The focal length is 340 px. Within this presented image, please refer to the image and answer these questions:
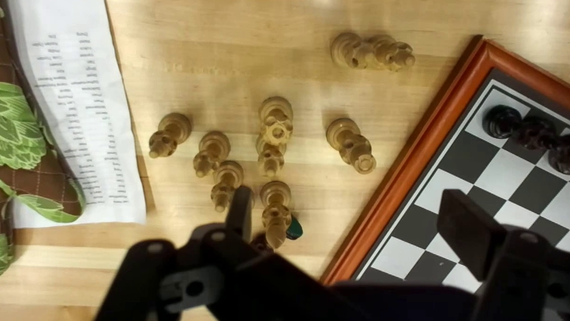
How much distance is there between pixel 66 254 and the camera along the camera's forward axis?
0.354m

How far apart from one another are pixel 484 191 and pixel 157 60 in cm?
31.5

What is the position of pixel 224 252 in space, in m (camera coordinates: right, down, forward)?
(-0.019, 0.028, 0.105)

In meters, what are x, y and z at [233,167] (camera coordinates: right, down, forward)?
(-0.047, 0.006, 0.316)

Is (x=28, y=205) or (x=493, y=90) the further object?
(x=28, y=205)

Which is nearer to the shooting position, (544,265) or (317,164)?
(544,265)

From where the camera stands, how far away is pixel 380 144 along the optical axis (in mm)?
321

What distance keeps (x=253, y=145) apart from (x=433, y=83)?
0.554 ft

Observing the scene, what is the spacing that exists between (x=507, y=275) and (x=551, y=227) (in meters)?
0.323

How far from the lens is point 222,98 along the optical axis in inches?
11.96

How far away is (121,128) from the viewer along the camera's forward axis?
308 millimetres

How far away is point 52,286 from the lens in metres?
0.369

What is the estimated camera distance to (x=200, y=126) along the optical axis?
311 mm

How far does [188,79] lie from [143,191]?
4.64 inches

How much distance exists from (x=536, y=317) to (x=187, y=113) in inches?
11.13

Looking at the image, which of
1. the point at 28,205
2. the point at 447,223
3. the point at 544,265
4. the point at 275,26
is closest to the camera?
the point at 544,265

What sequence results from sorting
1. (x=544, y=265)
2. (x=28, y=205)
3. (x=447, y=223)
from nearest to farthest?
(x=544, y=265) → (x=447, y=223) → (x=28, y=205)

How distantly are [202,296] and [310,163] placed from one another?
223 millimetres

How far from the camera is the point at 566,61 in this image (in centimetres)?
30.4

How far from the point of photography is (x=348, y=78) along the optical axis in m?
0.300

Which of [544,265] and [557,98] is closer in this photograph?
[544,265]

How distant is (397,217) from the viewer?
32.6cm

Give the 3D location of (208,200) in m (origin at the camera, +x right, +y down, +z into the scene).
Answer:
(-0.075, 0.040, 0.337)
